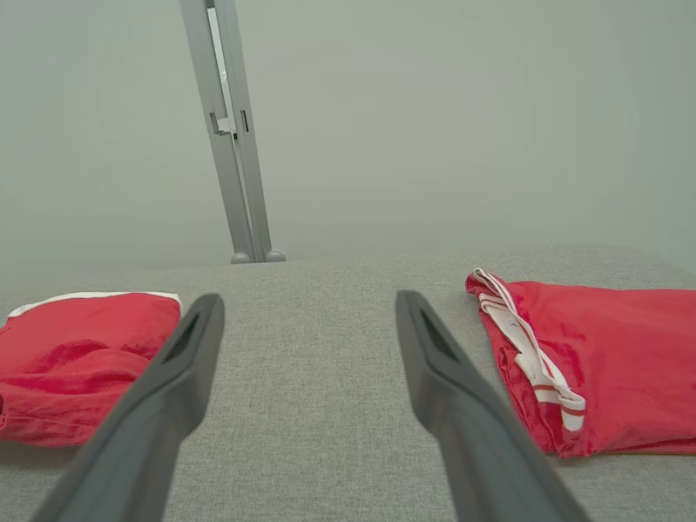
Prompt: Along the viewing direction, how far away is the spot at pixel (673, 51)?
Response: approximately 0.683 m

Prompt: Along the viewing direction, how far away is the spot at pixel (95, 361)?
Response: approximately 0.275 m

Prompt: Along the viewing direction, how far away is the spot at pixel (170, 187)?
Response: approximately 0.757 m

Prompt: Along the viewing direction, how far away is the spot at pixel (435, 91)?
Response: approximately 0.696 m

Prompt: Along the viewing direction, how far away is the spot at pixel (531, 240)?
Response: approximately 0.826 m

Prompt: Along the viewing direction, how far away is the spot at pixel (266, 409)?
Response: approximately 0.295 m

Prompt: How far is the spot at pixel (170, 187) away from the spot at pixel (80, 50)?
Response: approximately 0.259 m

